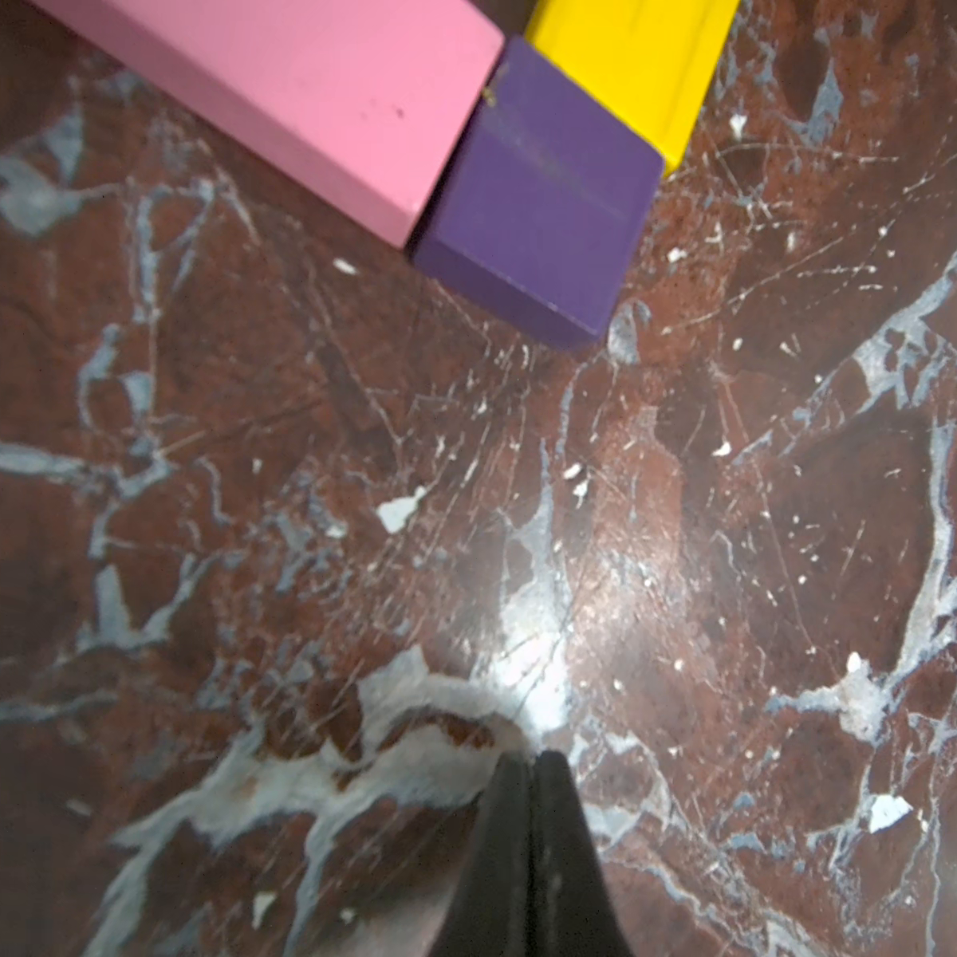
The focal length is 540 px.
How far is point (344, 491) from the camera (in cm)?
8.4
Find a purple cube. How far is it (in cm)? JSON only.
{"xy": [533, 224], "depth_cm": 7.8}
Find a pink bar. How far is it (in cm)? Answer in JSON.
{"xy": [342, 84], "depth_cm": 6.7}
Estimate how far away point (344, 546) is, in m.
0.085
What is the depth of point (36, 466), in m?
0.070
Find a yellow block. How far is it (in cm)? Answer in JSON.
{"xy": [640, 51], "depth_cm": 8.4}
